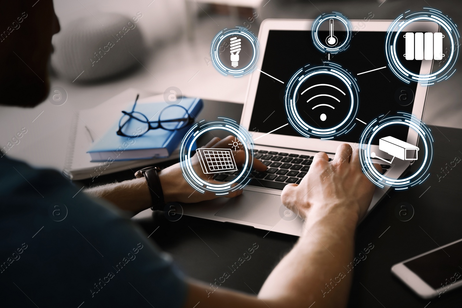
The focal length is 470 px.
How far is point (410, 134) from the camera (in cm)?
66.5
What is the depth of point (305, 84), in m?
0.720
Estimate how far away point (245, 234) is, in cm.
58.7
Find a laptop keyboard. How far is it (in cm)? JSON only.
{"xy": [277, 170], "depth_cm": 67.8}
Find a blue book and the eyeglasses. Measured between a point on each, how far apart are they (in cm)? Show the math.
Blue book: at (147, 140), depth: about 76.7 cm
Eyeglasses: at (145, 124), depth: about 79.8 cm
Difference across the image: about 2.9 cm
Depth difference = 79.8 - 76.7 = 3.1 cm
Distance = sqrt(difference across the image^2 + depth difference^2) = sqrt(2.9^2 + 3.1^2) = 4.2 cm
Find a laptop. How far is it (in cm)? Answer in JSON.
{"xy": [297, 147], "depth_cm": 71.9}
